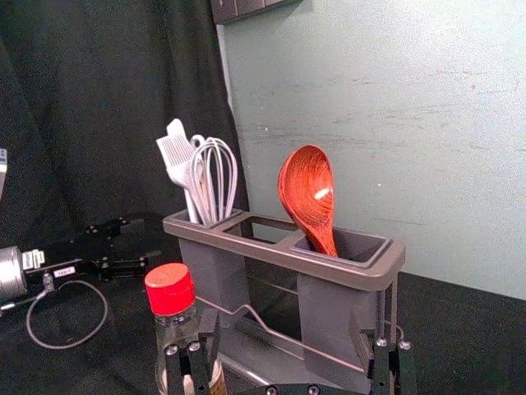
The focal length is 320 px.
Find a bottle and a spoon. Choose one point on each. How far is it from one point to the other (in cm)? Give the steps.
Bottle: pixel (171, 333), depth ≈ 21.4 cm
Spoon: pixel (310, 193), depth ≈ 26.9 cm
Gap across the image ≈ 13.7 cm
Depth gap = 26.9 - 21.4 = 5.5 cm
Straight-line distance = sqrt(gap across the image^2 + depth gap^2) = sqrt(13.7^2 + 5.5^2) = 14.8 cm
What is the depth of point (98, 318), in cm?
45.9
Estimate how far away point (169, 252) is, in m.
0.649
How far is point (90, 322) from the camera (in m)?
0.452
